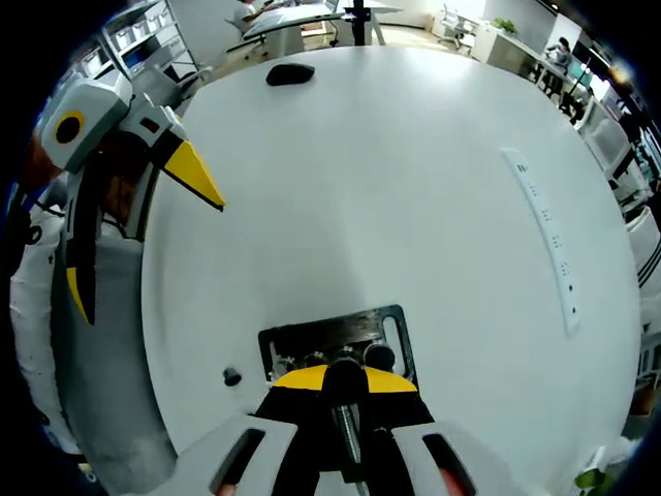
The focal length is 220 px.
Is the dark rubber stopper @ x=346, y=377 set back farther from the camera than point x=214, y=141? Nope
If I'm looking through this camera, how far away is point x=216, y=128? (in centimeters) Close to 28.1 centimeters.
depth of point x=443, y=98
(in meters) Roughly 0.279 meters from the viewpoint.
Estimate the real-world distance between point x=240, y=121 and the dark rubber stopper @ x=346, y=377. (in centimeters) Looks like 38.6 centimeters.
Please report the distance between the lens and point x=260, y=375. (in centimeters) 18.5 centimeters or so.
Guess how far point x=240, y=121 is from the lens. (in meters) It's 0.280 meters away.
